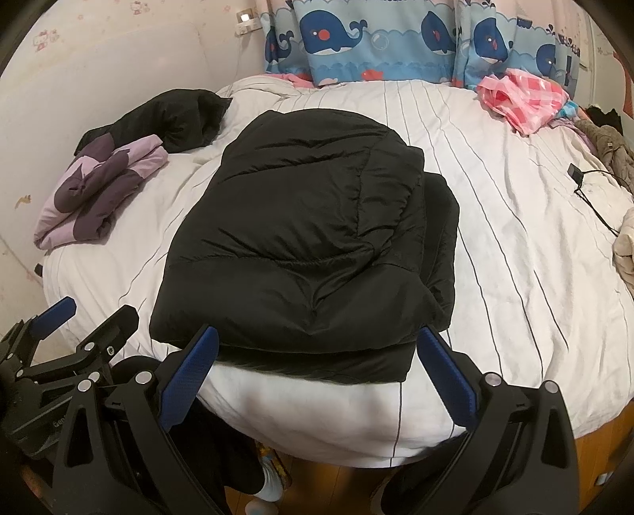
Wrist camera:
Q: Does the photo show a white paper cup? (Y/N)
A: N
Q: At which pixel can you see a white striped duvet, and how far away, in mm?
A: [495, 238], 292 mm
